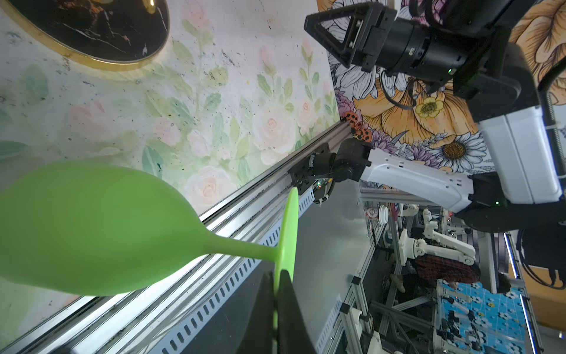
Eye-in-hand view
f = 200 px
1. Estimate the camera's range to pixel (354, 211).
774 mm.
2. Estimate the camera's range to pixel (334, 311).
628 mm.
3. Estimate the camera's range to pixel (482, 240).
756 mm.
4. Estimate the camera's range to pixel (82, 48).
206 mm.
5. Estimate the camera's range to pixel (412, 228).
1262 mm.
6. Estimate the camera's range to pixel (179, 306).
289 mm.
7. Tell me the distance from the camera to pixel (482, 224).
370 mm.
8. How far apart, point to point, are pixel (412, 228) and pixel (179, 306)?
1412 mm.
